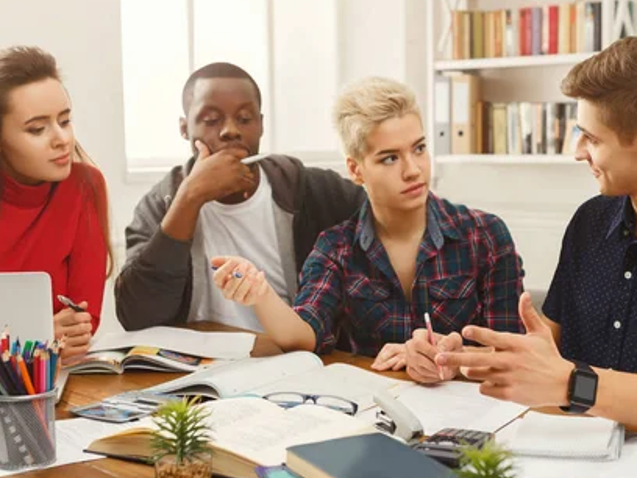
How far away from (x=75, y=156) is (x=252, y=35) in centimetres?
202

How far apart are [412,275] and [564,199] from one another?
2.08m

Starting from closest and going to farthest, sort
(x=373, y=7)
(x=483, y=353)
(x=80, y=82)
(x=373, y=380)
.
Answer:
(x=483, y=353) < (x=373, y=380) < (x=80, y=82) < (x=373, y=7)

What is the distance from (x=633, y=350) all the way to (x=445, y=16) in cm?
277

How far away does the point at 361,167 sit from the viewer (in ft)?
7.15

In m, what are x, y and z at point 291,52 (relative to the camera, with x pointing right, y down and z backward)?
(-0.11, -0.78, -4.24)

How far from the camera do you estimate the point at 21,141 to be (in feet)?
6.44

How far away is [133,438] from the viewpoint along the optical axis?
1323 millimetres

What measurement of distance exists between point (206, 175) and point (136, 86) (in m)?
1.51

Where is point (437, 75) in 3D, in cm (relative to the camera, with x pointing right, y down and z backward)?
(49, -68, -416)

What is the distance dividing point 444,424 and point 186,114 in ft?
4.45

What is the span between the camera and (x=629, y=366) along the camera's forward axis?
175 cm

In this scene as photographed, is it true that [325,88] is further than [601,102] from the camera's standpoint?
Yes

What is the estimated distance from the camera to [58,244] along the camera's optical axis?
2.07 meters

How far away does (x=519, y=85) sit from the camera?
4156mm

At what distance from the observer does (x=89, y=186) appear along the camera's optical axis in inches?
84.3

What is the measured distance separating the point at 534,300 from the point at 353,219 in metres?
0.54

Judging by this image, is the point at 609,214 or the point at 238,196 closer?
the point at 609,214

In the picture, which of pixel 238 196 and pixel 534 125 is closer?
pixel 238 196

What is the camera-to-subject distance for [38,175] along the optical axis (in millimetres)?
1992

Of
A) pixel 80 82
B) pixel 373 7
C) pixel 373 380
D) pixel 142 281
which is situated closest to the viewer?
pixel 373 380

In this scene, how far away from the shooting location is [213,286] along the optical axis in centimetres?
246

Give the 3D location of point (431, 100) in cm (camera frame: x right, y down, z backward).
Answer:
(47, -57, -414)
